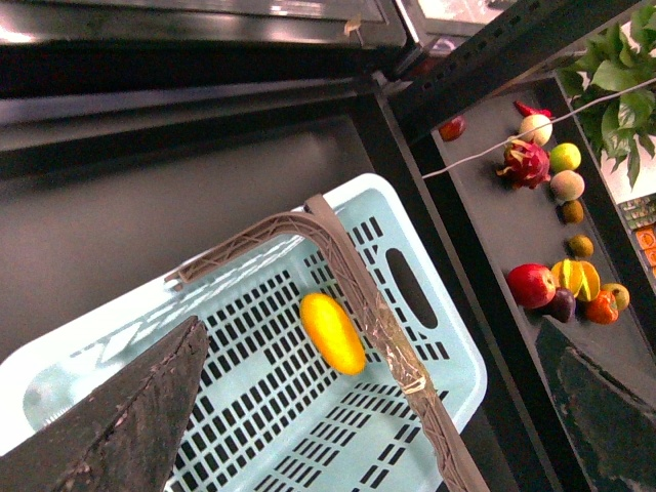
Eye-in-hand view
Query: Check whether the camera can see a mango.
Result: yes
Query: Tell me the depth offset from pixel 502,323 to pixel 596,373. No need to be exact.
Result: -0.71 m
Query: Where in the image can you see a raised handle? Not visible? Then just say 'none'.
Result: 359,287
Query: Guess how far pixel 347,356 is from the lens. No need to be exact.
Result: 0.54 m
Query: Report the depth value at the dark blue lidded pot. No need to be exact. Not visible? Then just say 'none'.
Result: none
